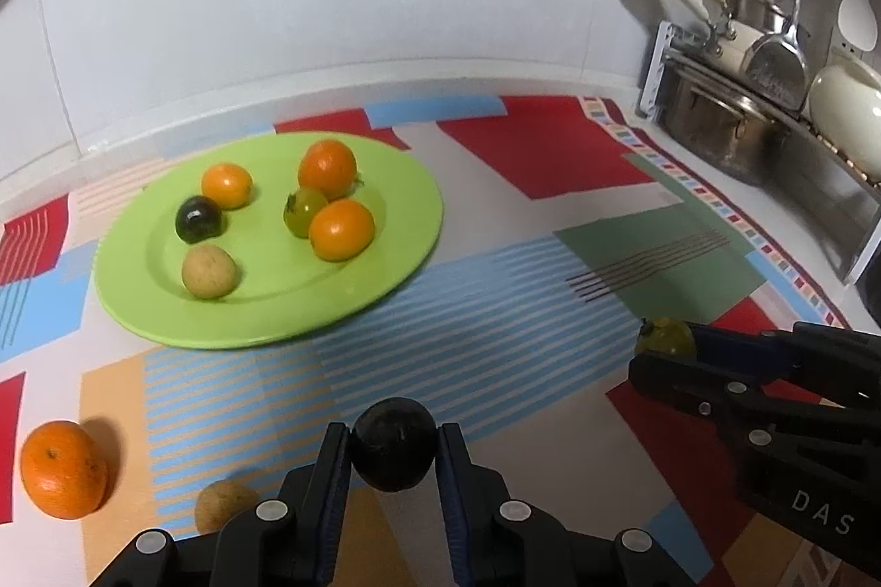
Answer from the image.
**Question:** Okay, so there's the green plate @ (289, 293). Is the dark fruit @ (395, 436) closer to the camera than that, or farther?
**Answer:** Closer.

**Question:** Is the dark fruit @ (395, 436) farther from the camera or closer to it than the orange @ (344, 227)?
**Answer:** Closer.

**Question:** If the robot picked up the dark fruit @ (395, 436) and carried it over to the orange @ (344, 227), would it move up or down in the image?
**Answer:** Up.

